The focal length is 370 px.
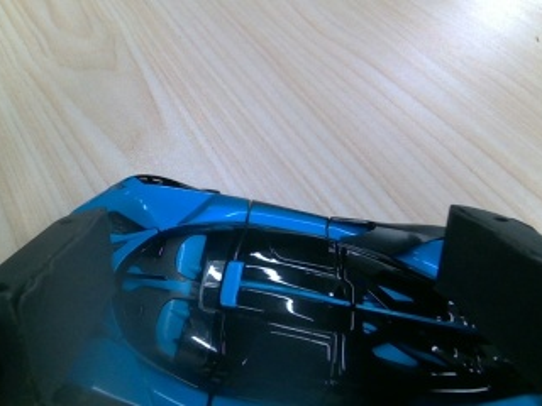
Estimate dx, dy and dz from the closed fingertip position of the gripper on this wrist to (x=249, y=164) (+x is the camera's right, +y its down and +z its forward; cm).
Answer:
(-0.9, -2.2, 3.7)

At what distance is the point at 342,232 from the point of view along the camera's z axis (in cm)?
9.2

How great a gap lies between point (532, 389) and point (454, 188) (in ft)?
0.30

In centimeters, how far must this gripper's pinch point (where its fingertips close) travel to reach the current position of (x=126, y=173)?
6.6

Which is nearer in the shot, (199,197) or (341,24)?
(199,197)

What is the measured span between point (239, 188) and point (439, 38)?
0.15 m

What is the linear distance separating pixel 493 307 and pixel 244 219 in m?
0.06

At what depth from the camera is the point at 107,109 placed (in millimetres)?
158

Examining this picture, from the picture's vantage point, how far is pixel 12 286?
0.05 m

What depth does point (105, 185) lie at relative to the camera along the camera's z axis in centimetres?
13.7

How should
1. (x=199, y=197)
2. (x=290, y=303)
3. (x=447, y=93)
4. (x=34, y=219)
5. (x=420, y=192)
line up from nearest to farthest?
(x=290, y=303) → (x=199, y=197) → (x=34, y=219) → (x=420, y=192) → (x=447, y=93)

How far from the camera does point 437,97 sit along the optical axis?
0.18 metres

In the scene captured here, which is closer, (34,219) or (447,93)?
(34,219)

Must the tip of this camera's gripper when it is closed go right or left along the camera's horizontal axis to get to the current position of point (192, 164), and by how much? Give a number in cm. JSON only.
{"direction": "left", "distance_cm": 3.2}

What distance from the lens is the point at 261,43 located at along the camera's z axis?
192 mm

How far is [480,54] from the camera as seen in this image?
20.3 cm

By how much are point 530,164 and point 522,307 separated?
120mm

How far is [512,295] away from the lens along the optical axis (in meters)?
0.07

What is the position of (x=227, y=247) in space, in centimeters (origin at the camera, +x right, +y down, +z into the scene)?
(-1.0, 1.1, 8.8)

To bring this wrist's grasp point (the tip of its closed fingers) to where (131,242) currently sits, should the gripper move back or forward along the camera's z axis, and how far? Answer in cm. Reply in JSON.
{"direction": "back", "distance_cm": 2.1}

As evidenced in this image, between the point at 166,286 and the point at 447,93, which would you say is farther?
the point at 447,93

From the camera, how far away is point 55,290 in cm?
5.9

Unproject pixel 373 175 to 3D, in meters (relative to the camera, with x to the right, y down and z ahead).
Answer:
(0.041, -0.011, 0.153)

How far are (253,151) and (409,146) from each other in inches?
2.66

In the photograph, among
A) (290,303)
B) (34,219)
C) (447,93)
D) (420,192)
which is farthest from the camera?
(447,93)

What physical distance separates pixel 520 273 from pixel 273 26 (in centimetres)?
17.5

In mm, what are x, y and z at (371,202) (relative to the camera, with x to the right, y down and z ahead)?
(39, 0, 146)
